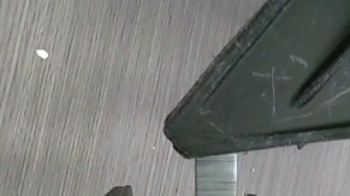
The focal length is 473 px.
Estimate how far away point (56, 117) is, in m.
0.22
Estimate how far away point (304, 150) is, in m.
0.38
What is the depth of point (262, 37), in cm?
12.3
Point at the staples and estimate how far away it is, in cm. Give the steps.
Position in the image: (214, 184)
Endpoints: (195, 187), (236, 187)
Apparent size = 236 - 195 = 41 px
Physical size ≈ 1.2 cm
Depth = focal length · physical size / apparent size = 473 · 1.2 / 41 = 13.8 cm
